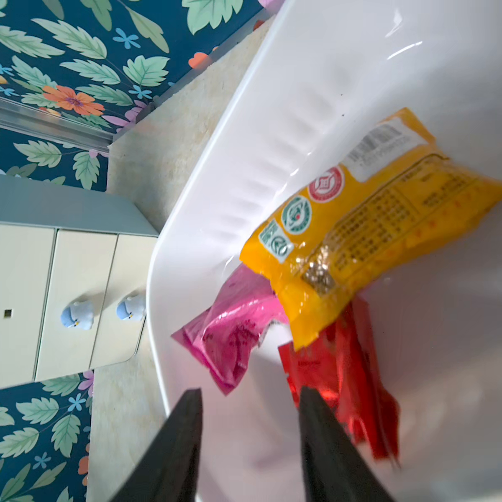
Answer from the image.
From the hand camera's perspective, the yellow packet at (x=398, y=201) is offset from the gripper centerline by 6 centimetres up.
In the comparison of the magenta pink packet at (x=222, y=335) and the shiny red foil packet at (x=353, y=380), the gripper's nearest is the shiny red foil packet.
The lateral correction needed for the yellow packet at (x=398, y=201) is to the right.
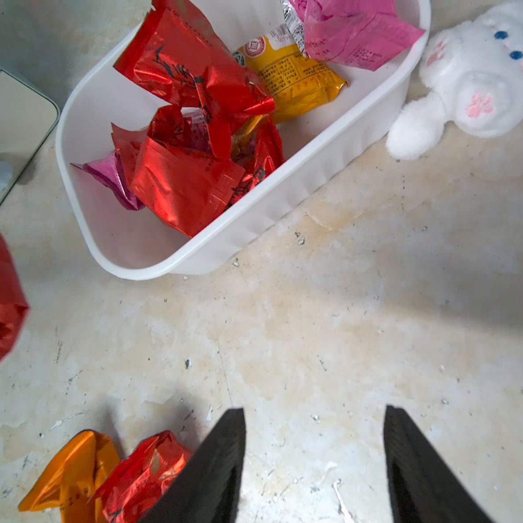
From the hand camera's perspective, the creased pink foil packet at (x=355, y=31) is offset from the gripper centerline by 12 centimetres up.
The lateral correction needed for the small white plush toy at (x=489, y=70) is to the right.
